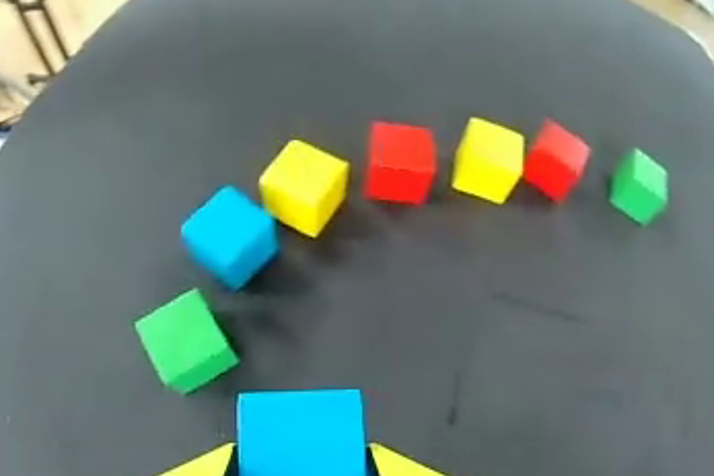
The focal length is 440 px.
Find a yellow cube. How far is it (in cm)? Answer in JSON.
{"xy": [490, 157], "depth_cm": 20.5}
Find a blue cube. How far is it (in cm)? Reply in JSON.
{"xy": [297, 439], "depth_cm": 10.0}
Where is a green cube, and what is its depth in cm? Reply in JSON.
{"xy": [188, 349], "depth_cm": 16.5}
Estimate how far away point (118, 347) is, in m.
0.195
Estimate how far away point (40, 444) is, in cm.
17.4
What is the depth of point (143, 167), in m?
0.234
